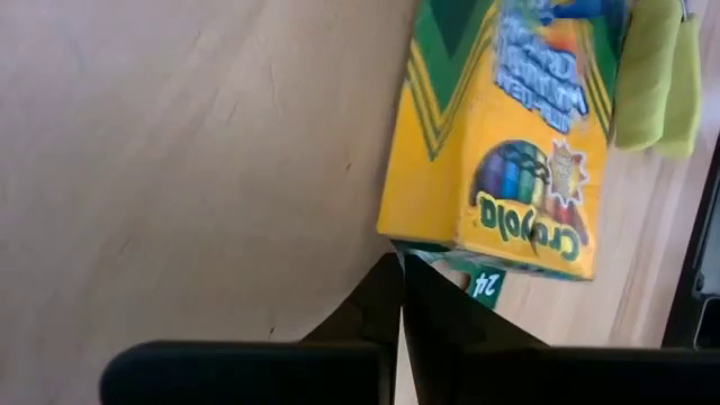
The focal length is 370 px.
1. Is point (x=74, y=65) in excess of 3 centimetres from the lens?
yes
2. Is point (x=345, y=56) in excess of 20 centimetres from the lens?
no
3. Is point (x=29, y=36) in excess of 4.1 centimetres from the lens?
yes
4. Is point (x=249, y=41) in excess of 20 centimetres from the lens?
no
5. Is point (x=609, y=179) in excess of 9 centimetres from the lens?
yes
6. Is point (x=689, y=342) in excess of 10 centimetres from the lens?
yes
